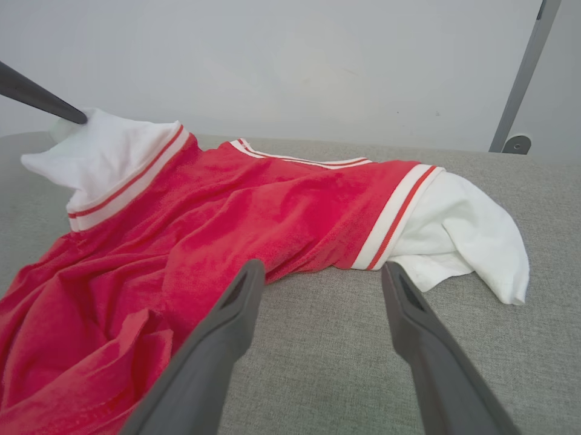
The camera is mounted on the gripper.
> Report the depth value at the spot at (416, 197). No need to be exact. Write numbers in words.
Two hundred one millimetres
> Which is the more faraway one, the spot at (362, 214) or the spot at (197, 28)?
The spot at (197, 28)
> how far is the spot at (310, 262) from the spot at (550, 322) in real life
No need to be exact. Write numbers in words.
One hundred sixty-two millimetres
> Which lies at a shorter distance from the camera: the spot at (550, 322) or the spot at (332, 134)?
The spot at (550, 322)
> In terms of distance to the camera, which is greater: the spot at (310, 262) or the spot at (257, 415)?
The spot at (310, 262)
